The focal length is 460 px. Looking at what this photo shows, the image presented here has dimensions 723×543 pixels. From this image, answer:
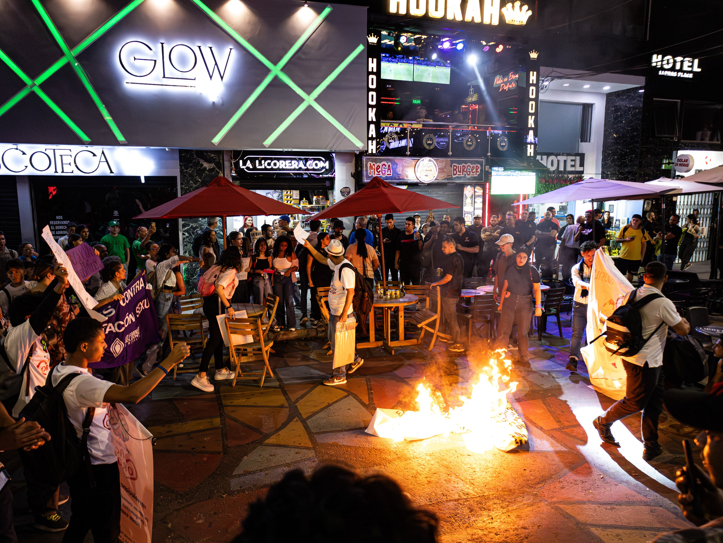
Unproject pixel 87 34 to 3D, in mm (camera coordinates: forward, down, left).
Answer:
(11433, -5963, 6919)

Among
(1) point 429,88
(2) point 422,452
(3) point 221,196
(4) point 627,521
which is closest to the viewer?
(4) point 627,521

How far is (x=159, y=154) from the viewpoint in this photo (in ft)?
42.7

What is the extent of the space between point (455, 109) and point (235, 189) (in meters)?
15.3

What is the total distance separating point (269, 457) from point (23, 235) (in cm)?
1111

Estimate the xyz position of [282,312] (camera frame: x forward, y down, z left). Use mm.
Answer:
(9858, 870, 1713)

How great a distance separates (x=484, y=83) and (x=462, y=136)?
3.26 m

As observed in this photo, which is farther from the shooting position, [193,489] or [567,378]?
[567,378]

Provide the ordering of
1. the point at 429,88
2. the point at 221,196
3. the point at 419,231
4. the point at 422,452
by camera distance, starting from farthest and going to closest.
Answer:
1. the point at 429,88
2. the point at 419,231
3. the point at 221,196
4. the point at 422,452

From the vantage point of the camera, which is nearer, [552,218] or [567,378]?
[567,378]

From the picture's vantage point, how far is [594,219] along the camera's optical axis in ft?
32.0

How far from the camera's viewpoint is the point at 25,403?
4099mm

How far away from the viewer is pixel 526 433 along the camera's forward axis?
17.4 feet

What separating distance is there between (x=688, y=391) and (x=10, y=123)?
14190 millimetres

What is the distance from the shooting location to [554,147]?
23.2m

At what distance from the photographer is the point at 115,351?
4.61 m

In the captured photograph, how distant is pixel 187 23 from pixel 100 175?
4.76 metres

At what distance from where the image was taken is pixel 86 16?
11387 mm

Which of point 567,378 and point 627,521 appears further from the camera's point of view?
point 567,378

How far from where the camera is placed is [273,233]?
13.5 metres

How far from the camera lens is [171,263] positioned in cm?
762

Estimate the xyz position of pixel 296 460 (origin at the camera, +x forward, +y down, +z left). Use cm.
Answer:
(490, 201, 70)

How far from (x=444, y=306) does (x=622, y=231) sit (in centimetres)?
722
